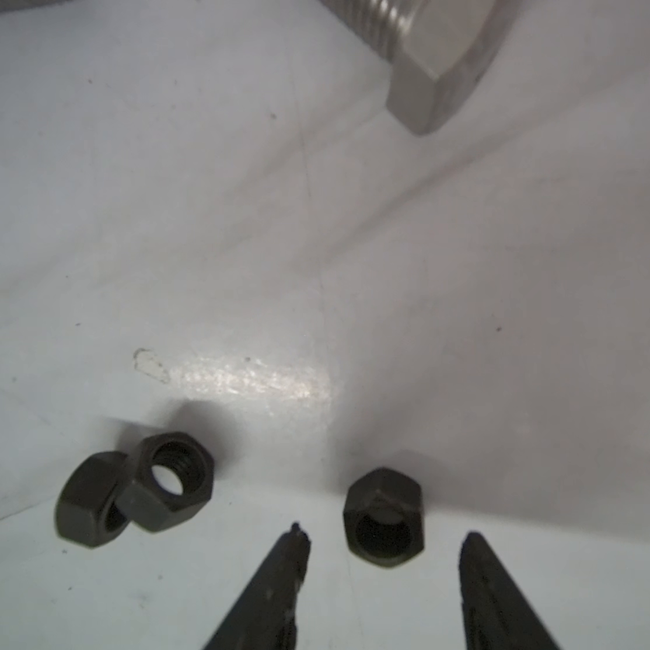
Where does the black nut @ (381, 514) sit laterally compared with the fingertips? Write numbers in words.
two millimetres right
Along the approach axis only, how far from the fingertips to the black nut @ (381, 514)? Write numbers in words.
twelve millimetres
